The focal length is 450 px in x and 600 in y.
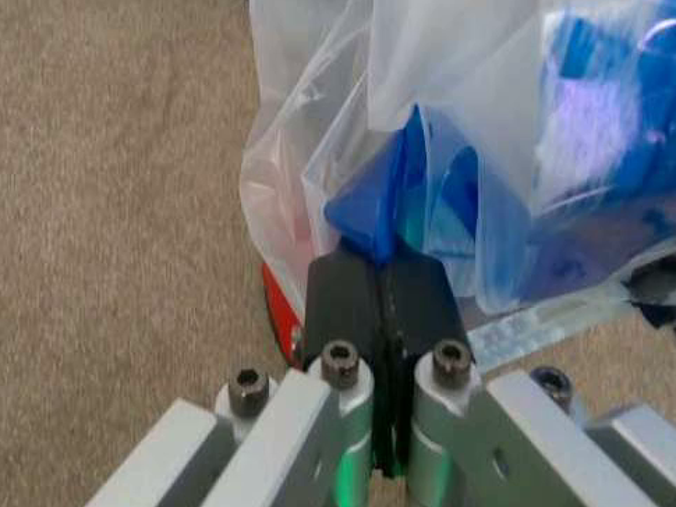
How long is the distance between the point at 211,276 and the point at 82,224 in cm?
10.7

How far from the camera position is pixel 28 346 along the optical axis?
0.316 metres

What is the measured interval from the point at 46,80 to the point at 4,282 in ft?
0.502

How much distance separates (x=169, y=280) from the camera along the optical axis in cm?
36.6

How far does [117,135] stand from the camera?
1.314ft

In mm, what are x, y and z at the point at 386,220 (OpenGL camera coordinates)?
(13, 6, -119)

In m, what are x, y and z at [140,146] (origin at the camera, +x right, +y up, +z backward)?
(-0.179, 0.072, -0.403)

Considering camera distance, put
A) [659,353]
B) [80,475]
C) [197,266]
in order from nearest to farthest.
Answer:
1. [80,475]
2. [197,266]
3. [659,353]

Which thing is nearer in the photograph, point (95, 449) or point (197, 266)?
point (95, 449)

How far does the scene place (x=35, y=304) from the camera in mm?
328

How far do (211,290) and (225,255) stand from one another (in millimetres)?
28

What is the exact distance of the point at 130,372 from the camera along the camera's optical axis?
0.332m

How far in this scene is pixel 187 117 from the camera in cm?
42.9

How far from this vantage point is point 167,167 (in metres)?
0.404

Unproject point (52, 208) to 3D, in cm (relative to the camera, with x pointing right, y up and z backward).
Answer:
(-23.2, 2.8, -35.9)

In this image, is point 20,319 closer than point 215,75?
Yes

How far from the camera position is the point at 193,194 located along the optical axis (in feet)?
1.316

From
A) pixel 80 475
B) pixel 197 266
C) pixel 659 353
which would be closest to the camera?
pixel 80 475

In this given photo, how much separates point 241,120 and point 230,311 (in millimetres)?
155

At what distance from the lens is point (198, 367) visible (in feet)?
1.135

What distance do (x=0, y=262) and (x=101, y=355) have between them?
95mm

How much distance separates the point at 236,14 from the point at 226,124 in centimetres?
11.6

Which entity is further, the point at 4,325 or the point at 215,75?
the point at 215,75
